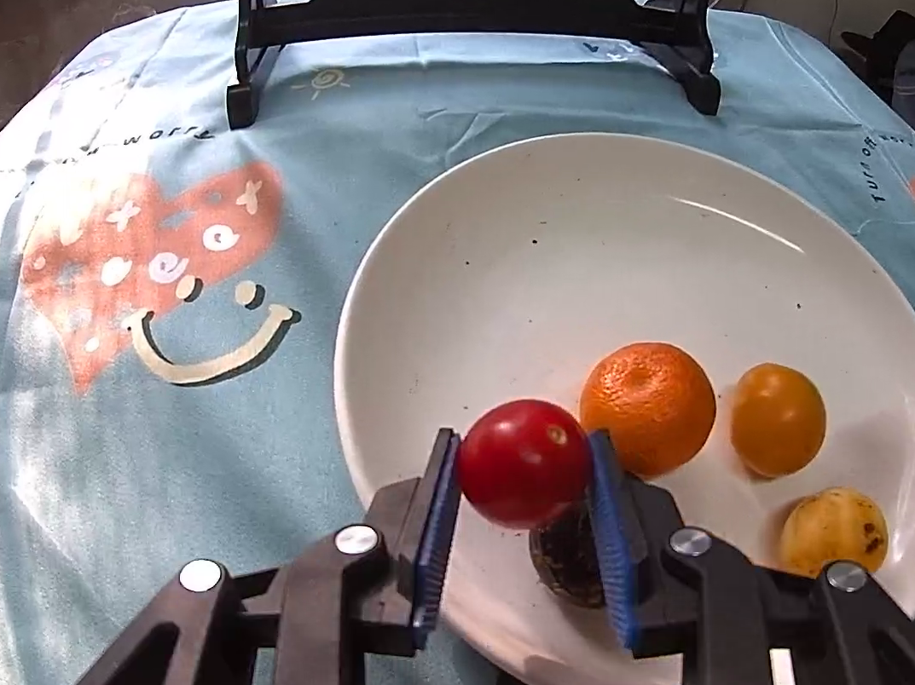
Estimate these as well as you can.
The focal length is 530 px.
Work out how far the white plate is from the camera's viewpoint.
0.235m

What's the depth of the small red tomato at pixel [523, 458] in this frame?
0.104m

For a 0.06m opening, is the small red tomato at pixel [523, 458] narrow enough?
yes

